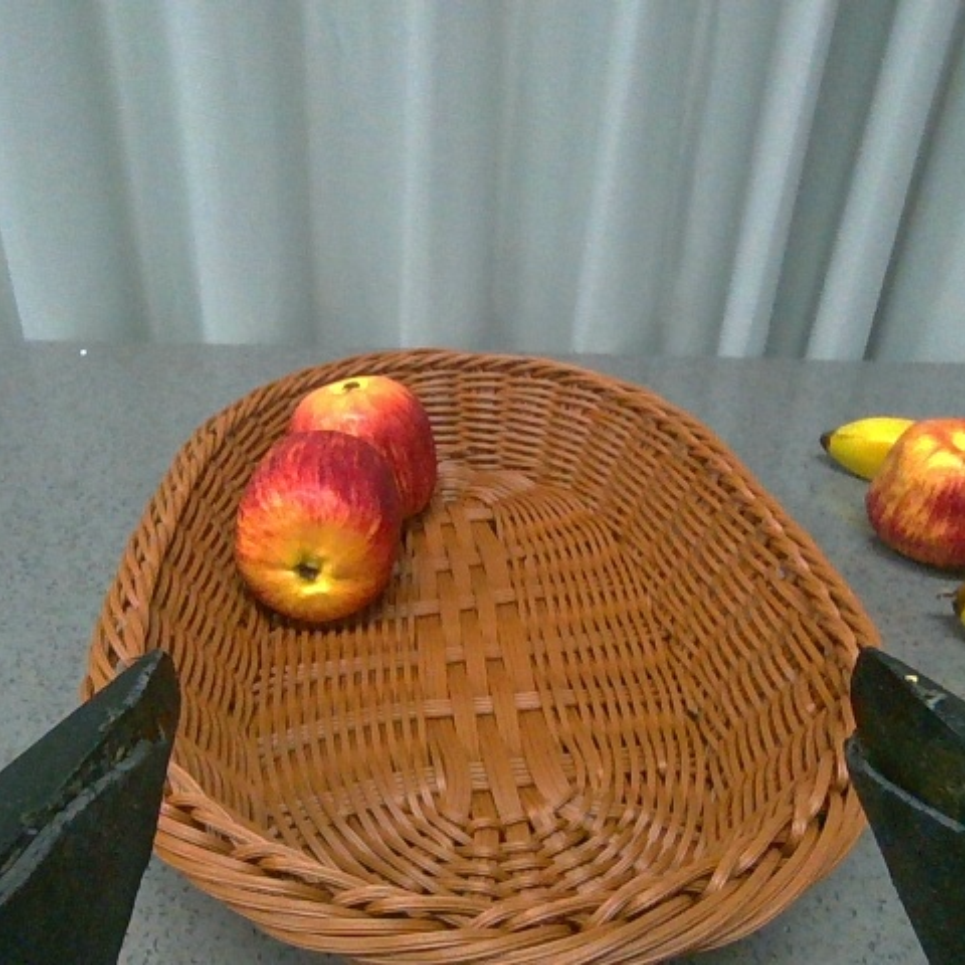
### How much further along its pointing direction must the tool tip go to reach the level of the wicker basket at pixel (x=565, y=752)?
About 4.4 inches along the axis.

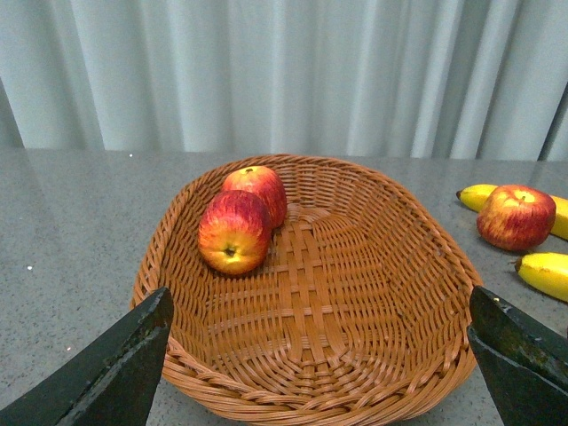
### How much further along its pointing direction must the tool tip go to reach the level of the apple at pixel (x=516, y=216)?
About 9.5 inches along the axis.

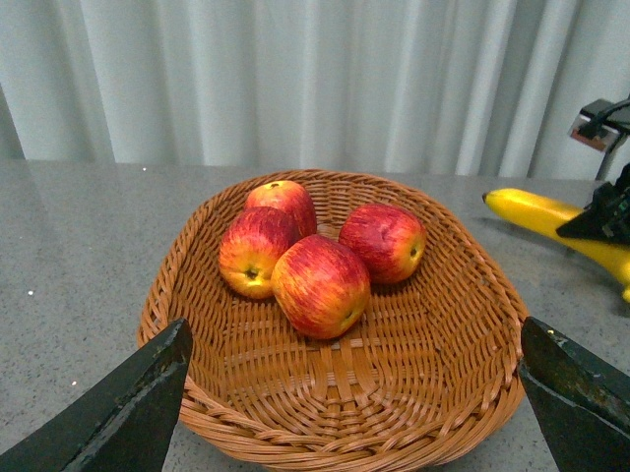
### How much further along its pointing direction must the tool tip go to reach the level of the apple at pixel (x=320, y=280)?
About 5.3 inches along the axis.

